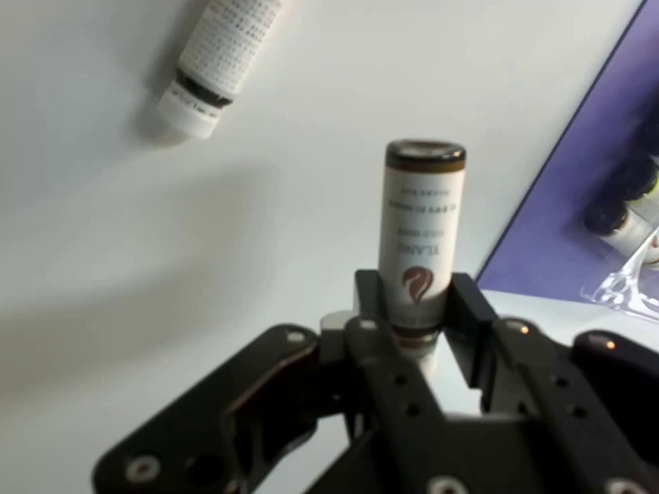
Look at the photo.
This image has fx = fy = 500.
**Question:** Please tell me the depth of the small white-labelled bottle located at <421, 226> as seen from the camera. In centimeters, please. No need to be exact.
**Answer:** 15

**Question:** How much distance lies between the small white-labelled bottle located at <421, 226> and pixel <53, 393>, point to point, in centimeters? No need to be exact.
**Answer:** 22

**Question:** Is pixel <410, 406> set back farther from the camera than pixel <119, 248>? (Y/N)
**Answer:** N

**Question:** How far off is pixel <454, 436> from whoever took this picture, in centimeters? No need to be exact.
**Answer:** 8

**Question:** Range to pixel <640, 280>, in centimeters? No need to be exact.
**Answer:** 36

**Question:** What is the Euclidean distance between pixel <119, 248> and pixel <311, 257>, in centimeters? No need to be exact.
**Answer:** 9

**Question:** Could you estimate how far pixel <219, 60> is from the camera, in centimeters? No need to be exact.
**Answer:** 17

